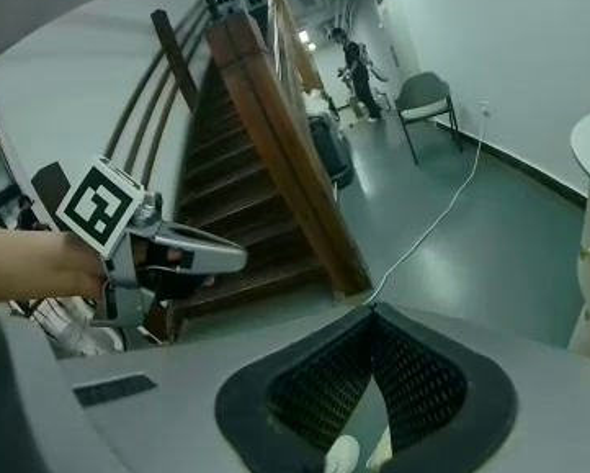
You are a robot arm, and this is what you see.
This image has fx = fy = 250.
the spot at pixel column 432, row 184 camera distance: 141 centimetres
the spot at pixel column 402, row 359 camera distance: 9 centimetres
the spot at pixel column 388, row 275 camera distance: 112 centimetres
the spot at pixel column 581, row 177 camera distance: 56 centimetres
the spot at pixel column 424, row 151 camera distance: 175 centimetres
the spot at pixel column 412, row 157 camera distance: 176 centimetres
